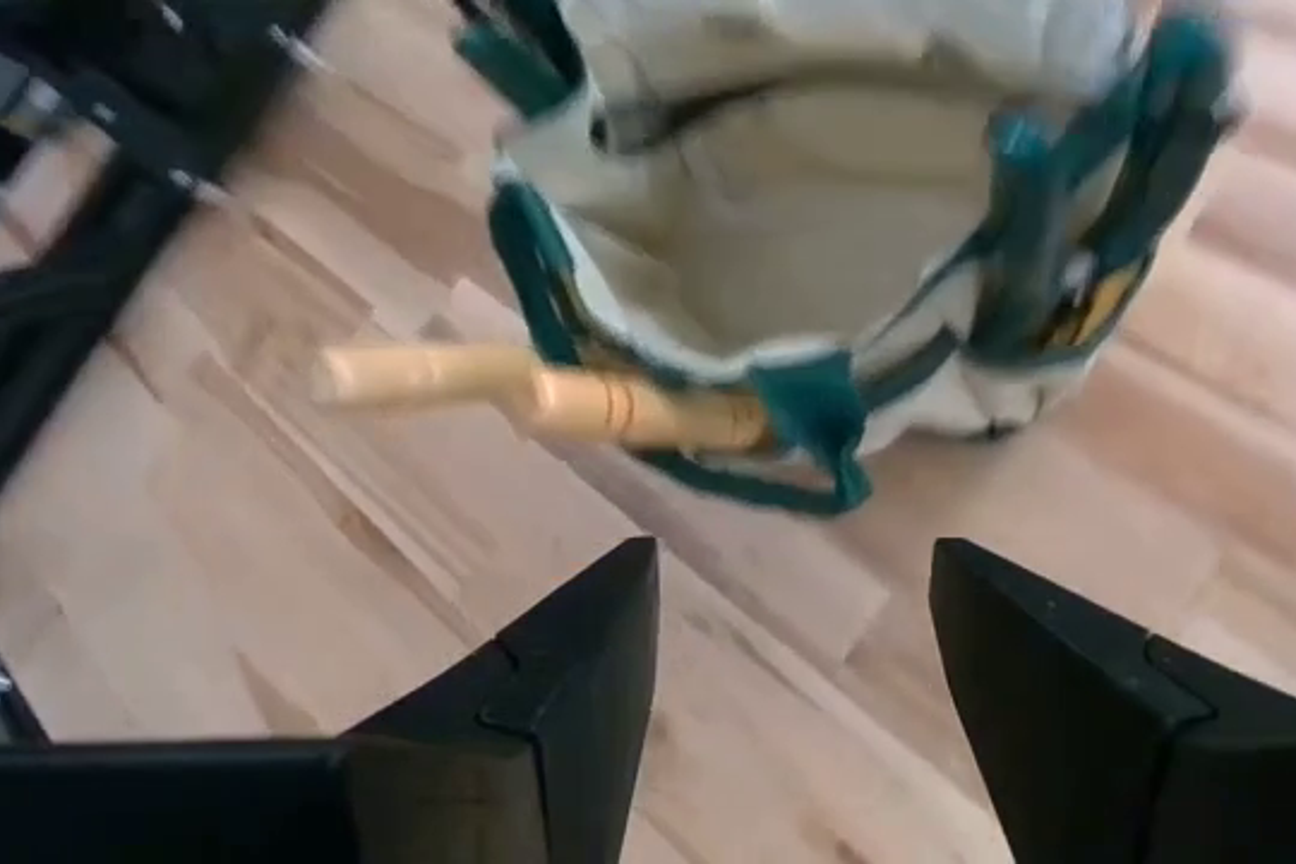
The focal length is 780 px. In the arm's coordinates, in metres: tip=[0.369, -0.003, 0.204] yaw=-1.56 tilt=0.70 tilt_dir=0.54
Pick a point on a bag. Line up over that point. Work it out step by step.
Bag: at (834, 207)
Where the gripper would land: (982, 595)
Error right in the image ≈ -0.052 m
Error up in the image ≈ 0.174 m
Image right, in the arm's axes = (cos(yaw), sin(yaw)) = (cos(-1.56), sin(-1.56)) = (0.011, -1.000)
Image up, in the arm's axes = (-sin(yaw), cos(yaw)) = (1.000, 0.011)
Move = error right · image right + error up · image up = -0.052 · (0.011, -1.000) + 0.174 · (1.000, 0.011) = (0.173, 0.054) m
Target = tip + move = (0.369, -0.003) + (0.173, 0.054) = (0.542, 0.051) m
Distance to move = √(0.173² + 0.054²) = 0.181 m
Lined up before moving (within 0.02 m)? 0.181 ≥ 0.02, so no
